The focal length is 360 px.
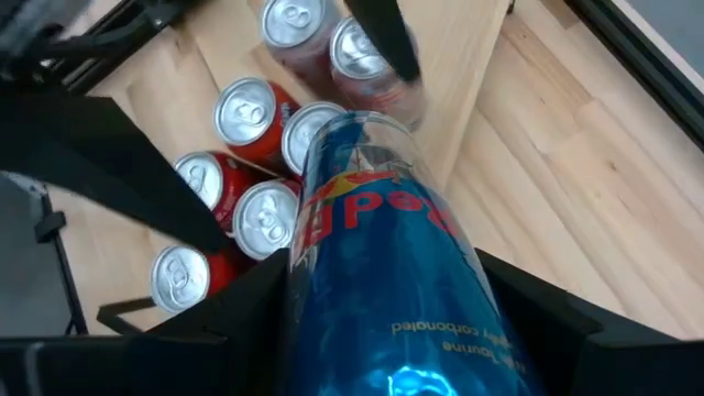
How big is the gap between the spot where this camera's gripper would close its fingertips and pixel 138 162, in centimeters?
8.7

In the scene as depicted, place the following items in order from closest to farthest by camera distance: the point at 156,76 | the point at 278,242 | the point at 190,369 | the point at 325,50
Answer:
the point at 190,369
the point at 278,242
the point at 325,50
the point at 156,76

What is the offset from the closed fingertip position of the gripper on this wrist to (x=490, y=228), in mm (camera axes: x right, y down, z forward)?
(132, 10, 250)

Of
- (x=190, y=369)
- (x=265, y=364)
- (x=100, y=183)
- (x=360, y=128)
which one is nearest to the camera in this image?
(x=190, y=369)

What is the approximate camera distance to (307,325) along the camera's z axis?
0.215ft

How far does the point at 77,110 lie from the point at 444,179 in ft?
0.940

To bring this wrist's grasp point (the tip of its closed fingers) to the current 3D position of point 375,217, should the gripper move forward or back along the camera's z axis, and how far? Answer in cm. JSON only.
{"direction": "back", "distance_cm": 2.8}

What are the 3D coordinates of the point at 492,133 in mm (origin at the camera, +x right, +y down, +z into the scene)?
(150, -69, 372)

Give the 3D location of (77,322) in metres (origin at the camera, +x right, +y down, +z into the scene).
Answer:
(-0.384, 0.174, 0.498)

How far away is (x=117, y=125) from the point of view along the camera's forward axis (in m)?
0.124

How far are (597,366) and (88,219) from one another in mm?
631

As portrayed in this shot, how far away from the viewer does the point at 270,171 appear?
29.5cm

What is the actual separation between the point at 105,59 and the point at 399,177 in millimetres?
618

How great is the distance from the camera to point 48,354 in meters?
0.035

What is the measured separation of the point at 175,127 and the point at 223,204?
29.5 centimetres

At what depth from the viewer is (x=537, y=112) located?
362 mm

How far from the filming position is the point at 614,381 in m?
0.052

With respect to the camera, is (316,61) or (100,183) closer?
(100,183)

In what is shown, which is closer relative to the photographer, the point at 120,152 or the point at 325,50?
the point at 120,152

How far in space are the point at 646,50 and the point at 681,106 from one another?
60 mm

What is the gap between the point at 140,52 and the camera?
1.766 ft

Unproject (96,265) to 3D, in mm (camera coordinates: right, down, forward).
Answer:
(-363, 94, 505)

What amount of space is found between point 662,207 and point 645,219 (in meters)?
0.018

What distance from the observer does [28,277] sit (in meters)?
0.536

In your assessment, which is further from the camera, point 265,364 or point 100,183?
point 100,183

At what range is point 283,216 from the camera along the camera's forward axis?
0.801 ft

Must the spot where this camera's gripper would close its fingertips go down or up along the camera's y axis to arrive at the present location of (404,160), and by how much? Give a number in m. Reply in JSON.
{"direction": "up", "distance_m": 0.031}
